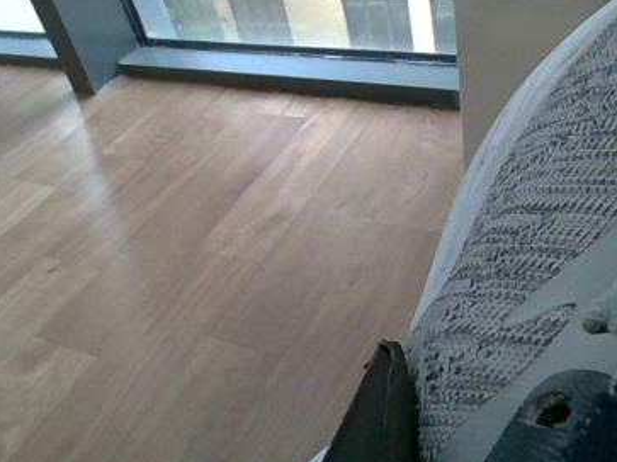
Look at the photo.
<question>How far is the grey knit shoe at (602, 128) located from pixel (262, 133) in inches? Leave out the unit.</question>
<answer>46.6</answer>
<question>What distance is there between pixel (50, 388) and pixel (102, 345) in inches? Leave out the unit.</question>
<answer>3.2</answer>
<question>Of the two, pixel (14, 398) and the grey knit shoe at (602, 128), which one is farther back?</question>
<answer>pixel (14, 398)</answer>
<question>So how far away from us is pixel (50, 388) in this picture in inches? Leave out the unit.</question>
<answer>34.2</answer>
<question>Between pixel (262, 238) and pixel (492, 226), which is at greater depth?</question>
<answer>pixel (262, 238)</answer>
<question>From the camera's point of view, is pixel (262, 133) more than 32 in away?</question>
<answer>yes</answer>
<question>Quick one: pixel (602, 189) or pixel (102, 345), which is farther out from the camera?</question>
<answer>pixel (102, 345)</answer>
